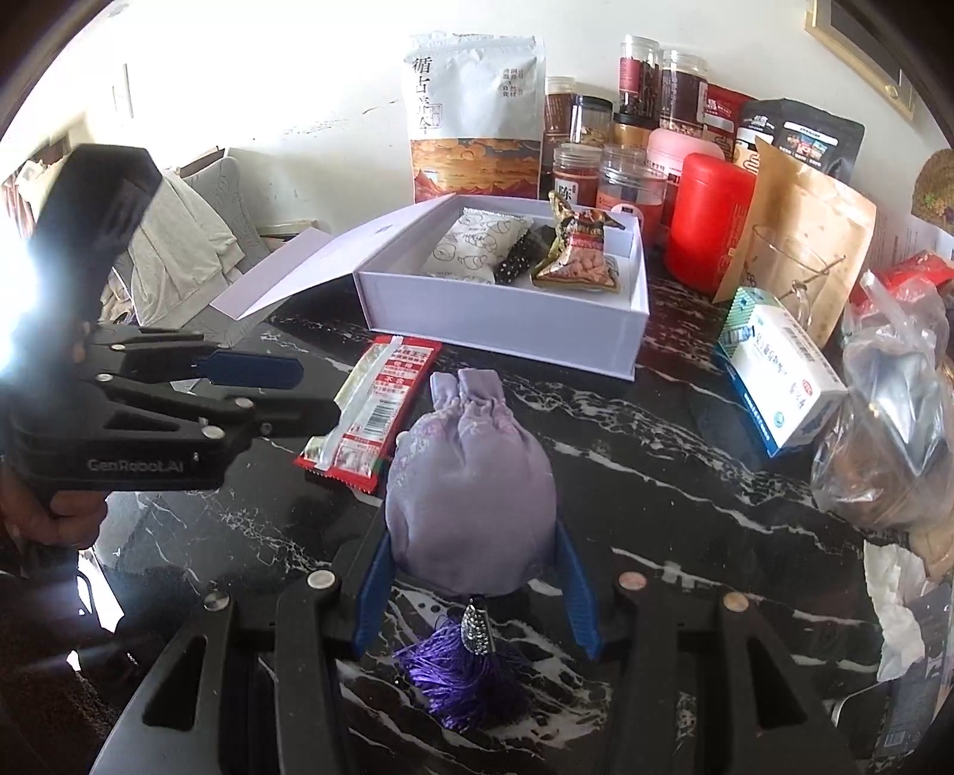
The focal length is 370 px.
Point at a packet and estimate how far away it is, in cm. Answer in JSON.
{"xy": [379, 388], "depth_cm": 25.3}
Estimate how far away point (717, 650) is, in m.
0.052
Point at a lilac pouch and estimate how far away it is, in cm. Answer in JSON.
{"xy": [471, 493], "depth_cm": 9.9}
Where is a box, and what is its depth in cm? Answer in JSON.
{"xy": [786, 383], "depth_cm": 18.6}
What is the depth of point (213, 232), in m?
0.686
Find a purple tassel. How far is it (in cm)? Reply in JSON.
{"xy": [468, 679], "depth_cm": 10.7}
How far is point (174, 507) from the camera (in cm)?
20.1
